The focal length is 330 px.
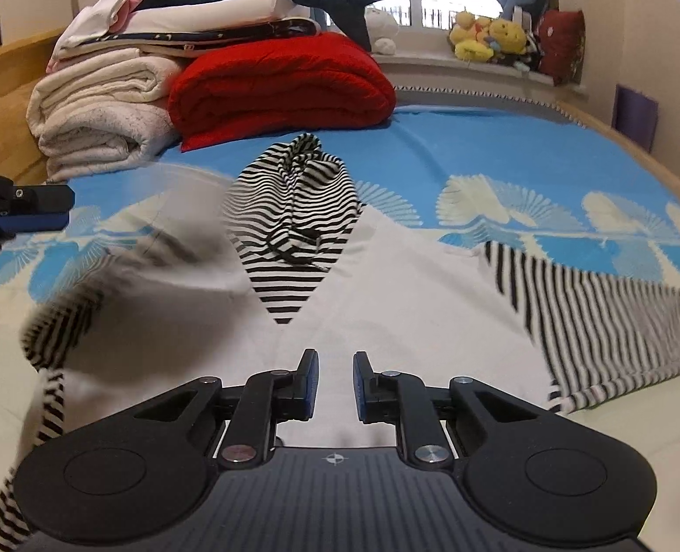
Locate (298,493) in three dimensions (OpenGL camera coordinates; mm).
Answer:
(-7, -37, -46)

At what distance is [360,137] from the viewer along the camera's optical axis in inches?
28.60

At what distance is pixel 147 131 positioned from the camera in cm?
68.7

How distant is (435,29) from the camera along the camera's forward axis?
5.059 feet

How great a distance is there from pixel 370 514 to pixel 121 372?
1.092 ft

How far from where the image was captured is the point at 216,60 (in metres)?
0.632

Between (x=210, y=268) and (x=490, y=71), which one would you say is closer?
(x=210, y=268)

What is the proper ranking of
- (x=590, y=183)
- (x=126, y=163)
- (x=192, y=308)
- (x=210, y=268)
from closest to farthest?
(x=192, y=308), (x=210, y=268), (x=590, y=183), (x=126, y=163)

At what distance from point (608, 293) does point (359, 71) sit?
0.680 meters

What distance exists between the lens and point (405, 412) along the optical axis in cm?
7.4

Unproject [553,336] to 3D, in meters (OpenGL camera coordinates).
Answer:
(0.221, -0.061, -0.284)

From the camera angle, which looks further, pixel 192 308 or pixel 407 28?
pixel 407 28

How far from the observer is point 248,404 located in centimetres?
7.5

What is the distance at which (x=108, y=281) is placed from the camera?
0.374m

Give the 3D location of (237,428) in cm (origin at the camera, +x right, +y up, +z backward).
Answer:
(-2.3, -3.4, -6.4)

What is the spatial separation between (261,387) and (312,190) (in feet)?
1.547

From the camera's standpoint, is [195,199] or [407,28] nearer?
[195,199]

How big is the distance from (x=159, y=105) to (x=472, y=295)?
0.895 m

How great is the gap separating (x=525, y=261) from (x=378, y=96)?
22.16 inches

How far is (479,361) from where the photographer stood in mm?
277

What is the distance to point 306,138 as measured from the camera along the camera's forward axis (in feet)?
1.943

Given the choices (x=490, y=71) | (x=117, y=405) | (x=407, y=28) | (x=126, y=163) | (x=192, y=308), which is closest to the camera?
(x=117, y=405)

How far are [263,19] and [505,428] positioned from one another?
92.3cm
